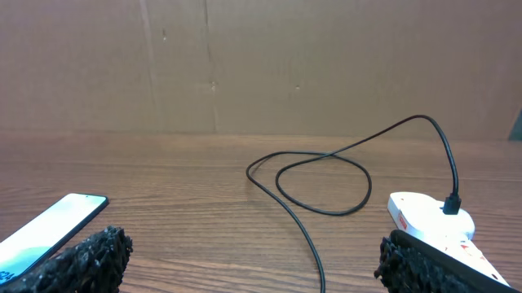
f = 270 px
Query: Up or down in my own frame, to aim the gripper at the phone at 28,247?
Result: Shift down.
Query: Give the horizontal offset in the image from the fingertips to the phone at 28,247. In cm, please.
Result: Probably 28.4 cm to the left.
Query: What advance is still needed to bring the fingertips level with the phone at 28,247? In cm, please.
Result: Something like 16.7 cm.
